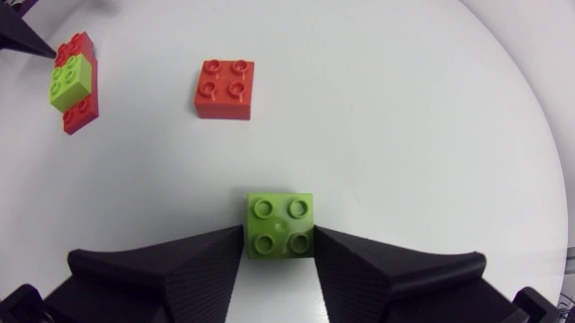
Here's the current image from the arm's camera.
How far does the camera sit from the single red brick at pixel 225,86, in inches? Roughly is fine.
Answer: About 5 in
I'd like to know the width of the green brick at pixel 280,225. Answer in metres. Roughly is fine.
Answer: About 0.03 m
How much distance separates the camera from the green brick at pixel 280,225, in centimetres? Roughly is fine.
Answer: About 10 cm
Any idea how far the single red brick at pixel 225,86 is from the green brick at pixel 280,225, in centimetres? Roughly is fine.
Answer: About 8 cm
